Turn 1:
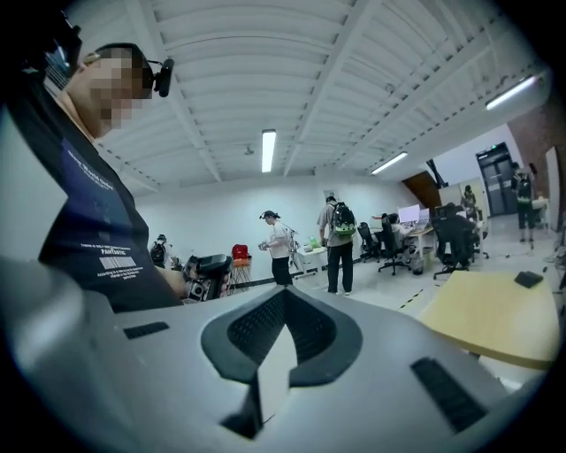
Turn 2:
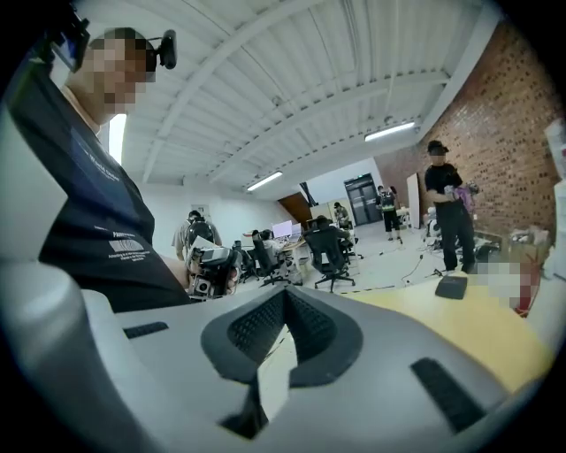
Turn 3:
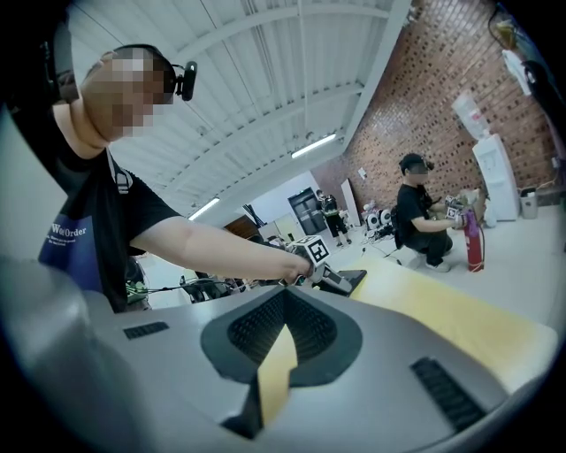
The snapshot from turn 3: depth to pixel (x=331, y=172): 5.9 meters
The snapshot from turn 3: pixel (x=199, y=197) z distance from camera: 3.4 meters
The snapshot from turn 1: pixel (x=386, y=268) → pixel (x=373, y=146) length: 3.0 meters
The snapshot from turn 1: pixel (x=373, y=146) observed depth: 2.8 meters
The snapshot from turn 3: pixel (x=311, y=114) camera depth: 2.4 meters
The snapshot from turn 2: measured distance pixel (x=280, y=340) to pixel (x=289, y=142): 3.5 meters
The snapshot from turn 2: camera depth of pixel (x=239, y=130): 2.0 meters
